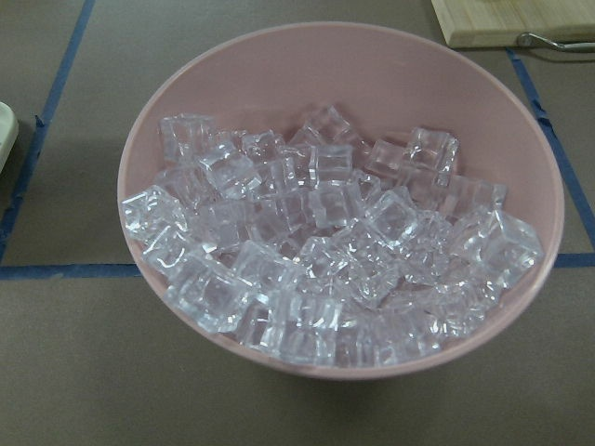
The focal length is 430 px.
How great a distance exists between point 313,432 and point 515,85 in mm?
325

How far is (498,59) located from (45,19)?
1.408 ft

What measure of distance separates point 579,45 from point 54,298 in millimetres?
474

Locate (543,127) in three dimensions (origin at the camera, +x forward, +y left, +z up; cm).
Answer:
(34.7, -19.7, 7.9)

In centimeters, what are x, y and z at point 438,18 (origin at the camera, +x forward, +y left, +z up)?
(41.4, -13.4, 19.9)

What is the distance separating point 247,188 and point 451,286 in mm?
115

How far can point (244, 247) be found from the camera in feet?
0.662

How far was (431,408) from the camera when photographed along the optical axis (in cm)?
23.7

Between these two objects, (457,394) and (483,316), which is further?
(457,394)

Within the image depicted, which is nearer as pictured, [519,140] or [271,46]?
[519,140]

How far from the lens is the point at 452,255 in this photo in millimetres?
217

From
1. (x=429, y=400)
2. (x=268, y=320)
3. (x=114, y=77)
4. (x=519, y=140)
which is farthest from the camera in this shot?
(x=114, y=77)

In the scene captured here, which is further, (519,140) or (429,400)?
(429,400)

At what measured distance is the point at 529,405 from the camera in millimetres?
238

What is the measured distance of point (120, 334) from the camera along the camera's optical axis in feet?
0.841

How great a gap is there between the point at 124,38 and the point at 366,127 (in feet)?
0.859

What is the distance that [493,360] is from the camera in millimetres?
250

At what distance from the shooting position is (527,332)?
25.9 cm

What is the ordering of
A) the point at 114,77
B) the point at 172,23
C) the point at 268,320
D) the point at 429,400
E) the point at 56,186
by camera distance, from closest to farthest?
1. the point at 268,320
2. the point at 429,400
3. the point at 56,186
4. the point at 114,77
5. the point at 172,23

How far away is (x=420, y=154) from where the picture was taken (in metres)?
0.257

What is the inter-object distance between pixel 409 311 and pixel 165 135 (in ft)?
0.498

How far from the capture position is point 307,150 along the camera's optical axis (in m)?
0.256

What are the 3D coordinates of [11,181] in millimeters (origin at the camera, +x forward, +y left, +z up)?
(314, 209, 32)
